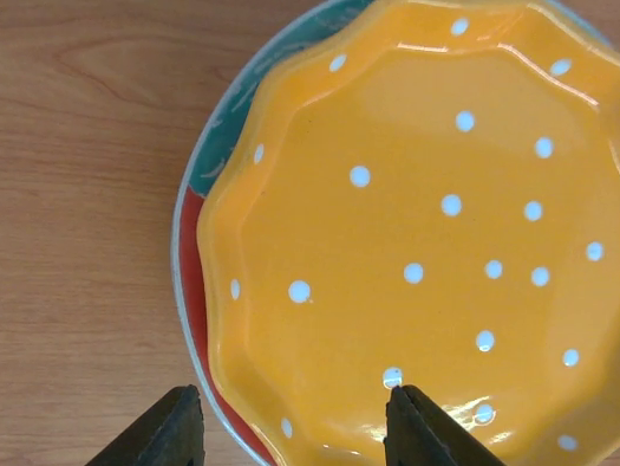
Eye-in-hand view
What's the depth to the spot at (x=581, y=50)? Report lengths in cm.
17.6 cm
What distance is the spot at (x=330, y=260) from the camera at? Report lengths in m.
0.169 m
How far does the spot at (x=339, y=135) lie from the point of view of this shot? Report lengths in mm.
165 mm
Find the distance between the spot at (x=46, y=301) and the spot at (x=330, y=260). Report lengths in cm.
13.3 cm
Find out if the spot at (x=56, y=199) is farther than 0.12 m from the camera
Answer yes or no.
yes
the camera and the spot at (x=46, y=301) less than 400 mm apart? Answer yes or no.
yes
